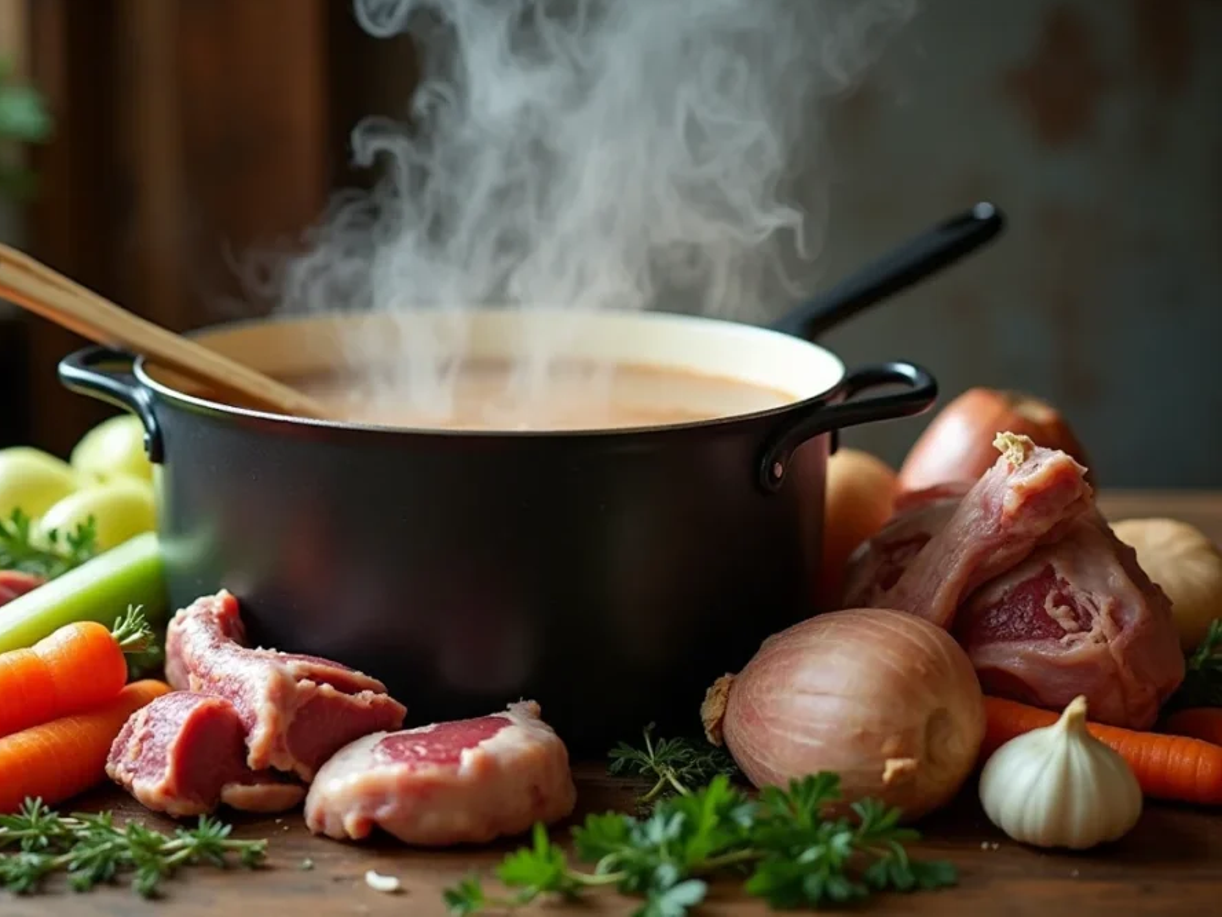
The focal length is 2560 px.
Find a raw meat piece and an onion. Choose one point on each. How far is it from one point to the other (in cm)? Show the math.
Raw meat piece: pixel (447, 781), depth: about 84.7 cm
Onion: pixel (856, 708), depth: about 85.5 cm
Difference across the image: about 13.8 cm
Depth difference = 85.5 - 84.7 = 0.8 cm
Total distance = sqrt(difference across the image^2 + depth difference^2) = sqrt(13.8^2 + 0.8^2) = 13.8 cm
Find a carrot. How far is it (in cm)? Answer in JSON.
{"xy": [40, 757], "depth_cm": 89.0}
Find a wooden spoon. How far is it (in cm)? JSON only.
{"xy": [105, 320], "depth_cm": 99.9}
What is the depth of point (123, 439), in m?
1.25
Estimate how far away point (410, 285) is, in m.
1.21
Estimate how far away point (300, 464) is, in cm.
91.0
